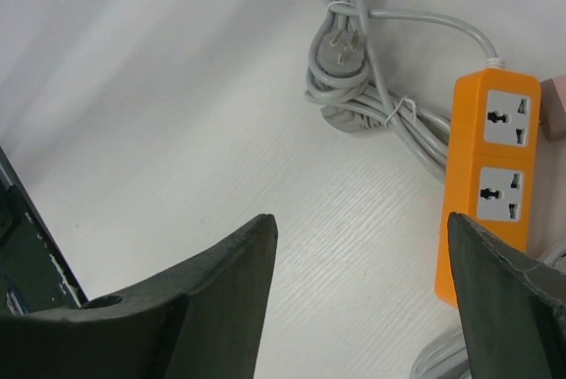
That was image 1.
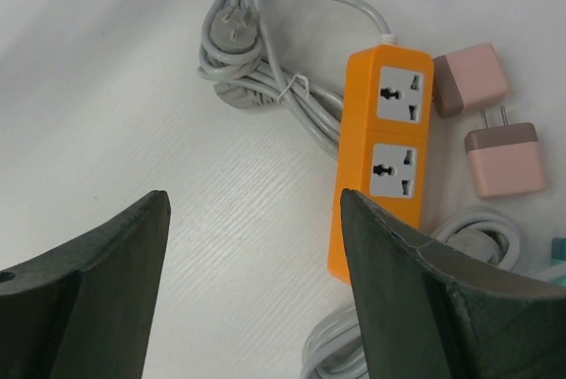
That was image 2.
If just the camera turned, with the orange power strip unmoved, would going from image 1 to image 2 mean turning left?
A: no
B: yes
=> A
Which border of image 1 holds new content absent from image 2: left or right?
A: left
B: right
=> A
